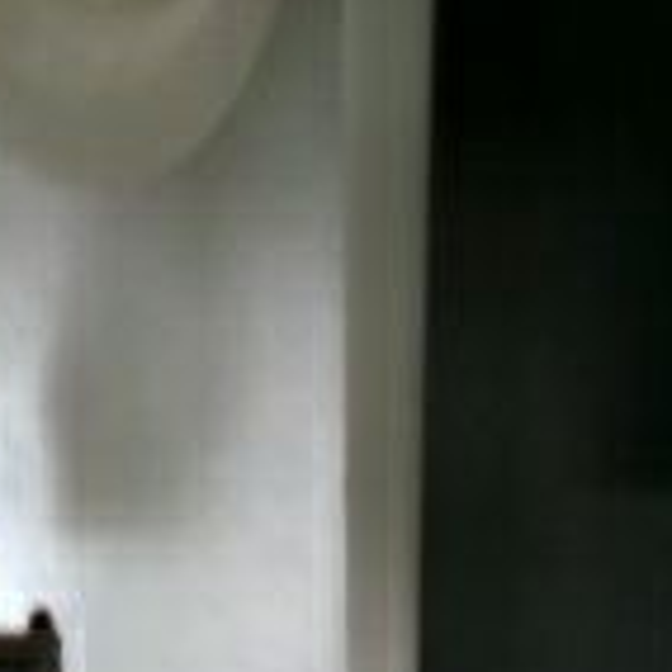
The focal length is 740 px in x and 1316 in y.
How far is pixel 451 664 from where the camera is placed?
112 mm

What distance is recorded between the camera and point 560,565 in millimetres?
107

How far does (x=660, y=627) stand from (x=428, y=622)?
0.03m

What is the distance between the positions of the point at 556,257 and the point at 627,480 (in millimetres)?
22

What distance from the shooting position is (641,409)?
10.1 centimetres

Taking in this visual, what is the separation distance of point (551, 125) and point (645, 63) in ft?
0.04

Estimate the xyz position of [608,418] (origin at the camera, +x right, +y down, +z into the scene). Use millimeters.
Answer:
(36, 6, 102)

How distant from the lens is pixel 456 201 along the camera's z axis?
9.5cm

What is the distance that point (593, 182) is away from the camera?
0.09 metres

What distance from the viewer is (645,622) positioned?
0.11 meters

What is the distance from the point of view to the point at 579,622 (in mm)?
109

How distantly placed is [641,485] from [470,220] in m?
0.03

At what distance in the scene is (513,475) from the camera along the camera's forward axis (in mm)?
104

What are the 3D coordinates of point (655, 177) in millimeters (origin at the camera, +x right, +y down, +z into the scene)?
(40, -11, 94)

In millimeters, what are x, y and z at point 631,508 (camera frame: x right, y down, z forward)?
(41, 13, 105)

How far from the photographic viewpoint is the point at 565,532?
106 millimetres
